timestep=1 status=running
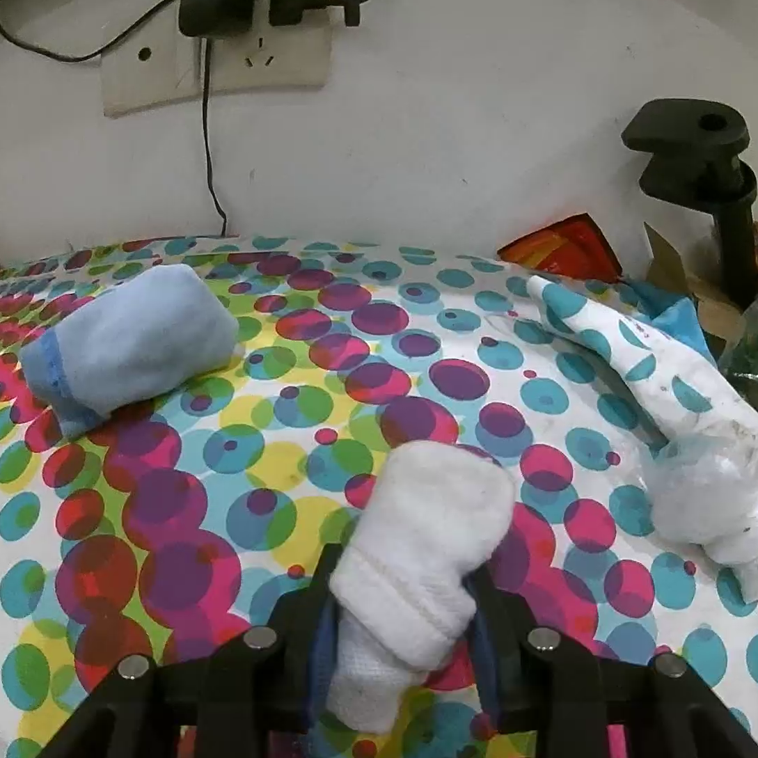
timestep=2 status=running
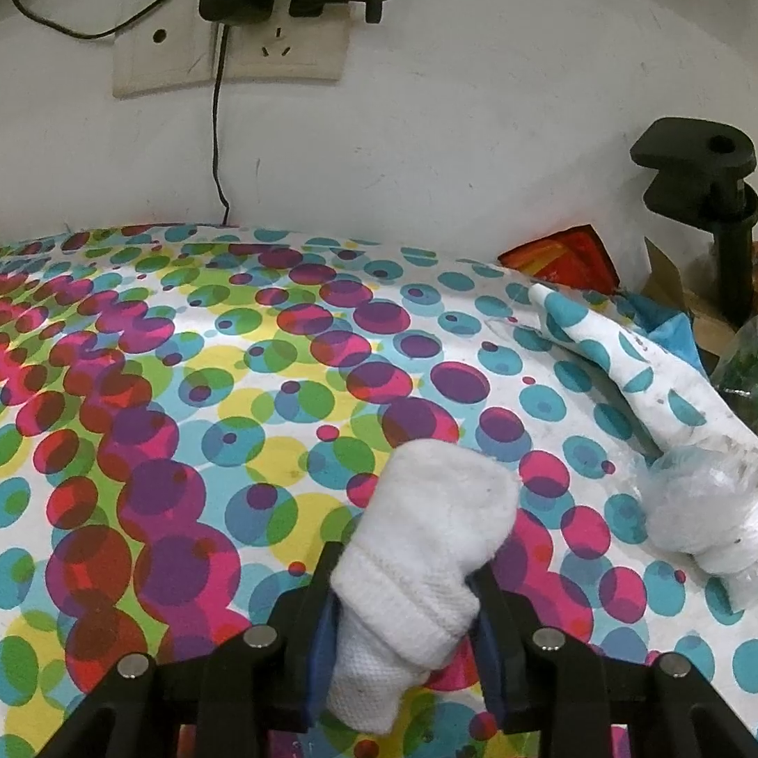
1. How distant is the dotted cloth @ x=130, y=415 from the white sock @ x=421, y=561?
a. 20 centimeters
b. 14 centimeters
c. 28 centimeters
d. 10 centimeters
b. 14 centimeters
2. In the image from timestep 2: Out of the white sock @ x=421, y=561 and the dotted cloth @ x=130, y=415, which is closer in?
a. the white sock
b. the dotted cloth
a. the white sock
